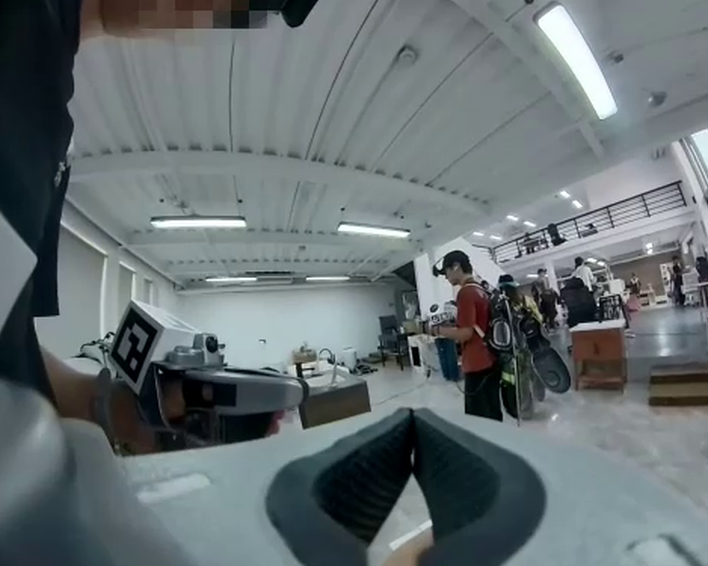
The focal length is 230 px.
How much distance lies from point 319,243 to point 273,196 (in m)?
1.480

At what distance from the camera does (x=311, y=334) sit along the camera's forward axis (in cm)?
523.6

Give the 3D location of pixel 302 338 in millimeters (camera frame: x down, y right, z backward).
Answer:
(1258, -1195, -5211)

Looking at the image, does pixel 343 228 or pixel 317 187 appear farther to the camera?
pixel 343 228

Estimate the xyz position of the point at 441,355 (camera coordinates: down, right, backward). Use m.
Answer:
(1.300, 1.526, -3.720)

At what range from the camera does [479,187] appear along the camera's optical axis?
2.832m

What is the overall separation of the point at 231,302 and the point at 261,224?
246.4 cm

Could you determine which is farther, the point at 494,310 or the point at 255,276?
the point at 255,276

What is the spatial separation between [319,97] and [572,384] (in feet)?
13.471

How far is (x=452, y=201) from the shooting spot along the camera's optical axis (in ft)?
9.897

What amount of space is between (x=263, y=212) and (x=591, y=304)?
5.108 metres

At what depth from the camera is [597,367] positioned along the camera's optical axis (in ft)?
5.212

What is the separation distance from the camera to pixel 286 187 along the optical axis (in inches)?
112.18

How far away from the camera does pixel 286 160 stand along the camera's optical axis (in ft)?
7.504

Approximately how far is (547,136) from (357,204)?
103.12 inches

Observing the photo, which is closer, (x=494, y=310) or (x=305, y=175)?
(x=494, y=310)

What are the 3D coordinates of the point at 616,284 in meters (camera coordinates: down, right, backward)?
(-0.055, 4.678, -2.450)

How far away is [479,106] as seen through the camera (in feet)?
5.021

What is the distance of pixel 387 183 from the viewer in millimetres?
2675

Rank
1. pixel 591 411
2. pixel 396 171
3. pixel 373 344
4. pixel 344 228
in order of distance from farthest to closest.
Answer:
pixel 373 344 → pixel 344 228 → pixel 396 171 → pixel 591 411

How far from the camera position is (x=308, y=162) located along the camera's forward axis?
7.755ft

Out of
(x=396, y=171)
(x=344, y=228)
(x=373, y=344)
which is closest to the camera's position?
(x=396, y=171)

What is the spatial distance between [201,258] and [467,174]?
17.331ft
